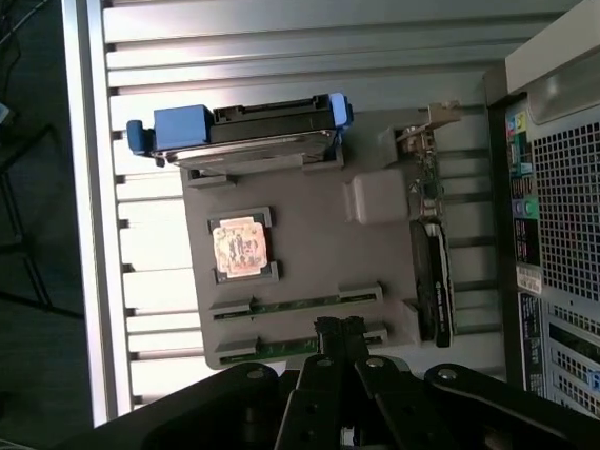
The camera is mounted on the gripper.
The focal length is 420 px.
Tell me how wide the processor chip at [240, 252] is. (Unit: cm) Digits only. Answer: 4.2
